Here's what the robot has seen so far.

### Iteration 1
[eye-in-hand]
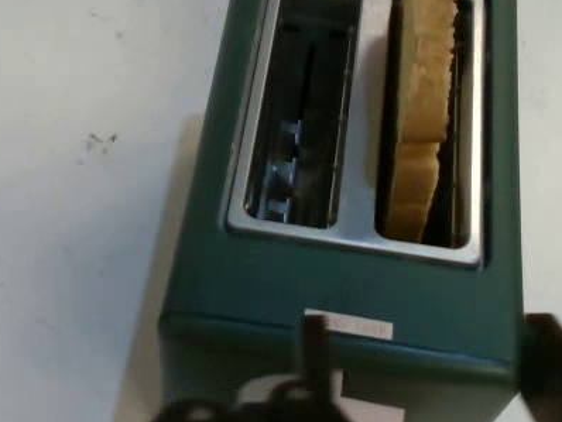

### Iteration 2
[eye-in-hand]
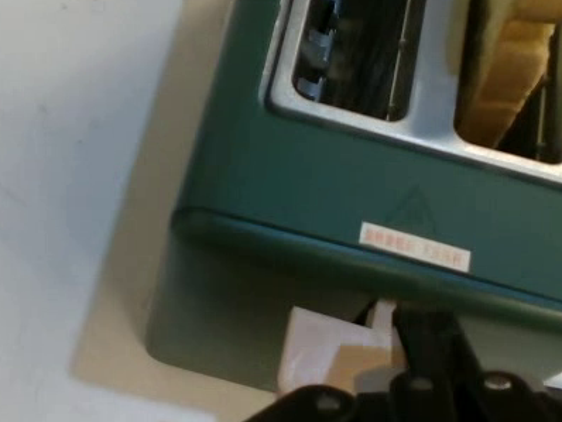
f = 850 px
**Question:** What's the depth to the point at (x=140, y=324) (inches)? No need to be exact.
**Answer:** 14

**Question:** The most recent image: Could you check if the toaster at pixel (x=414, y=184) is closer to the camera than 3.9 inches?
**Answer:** no

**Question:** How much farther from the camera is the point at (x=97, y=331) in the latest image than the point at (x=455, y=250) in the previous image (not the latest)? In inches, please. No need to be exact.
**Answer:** 2

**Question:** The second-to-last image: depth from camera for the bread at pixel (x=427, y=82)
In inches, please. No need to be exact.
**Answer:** 11

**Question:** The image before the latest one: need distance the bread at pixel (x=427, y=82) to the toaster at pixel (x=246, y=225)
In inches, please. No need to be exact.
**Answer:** 3

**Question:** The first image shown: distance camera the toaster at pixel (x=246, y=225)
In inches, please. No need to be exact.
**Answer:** 12

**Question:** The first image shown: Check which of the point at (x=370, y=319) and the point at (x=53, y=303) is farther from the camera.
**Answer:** point at (x=53, y=303)

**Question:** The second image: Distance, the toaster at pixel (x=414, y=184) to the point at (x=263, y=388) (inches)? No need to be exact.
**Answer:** 6

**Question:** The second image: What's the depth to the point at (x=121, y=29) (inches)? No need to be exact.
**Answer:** 17

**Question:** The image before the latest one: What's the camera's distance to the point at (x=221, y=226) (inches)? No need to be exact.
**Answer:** 12

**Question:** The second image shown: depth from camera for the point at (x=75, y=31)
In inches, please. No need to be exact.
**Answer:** 16

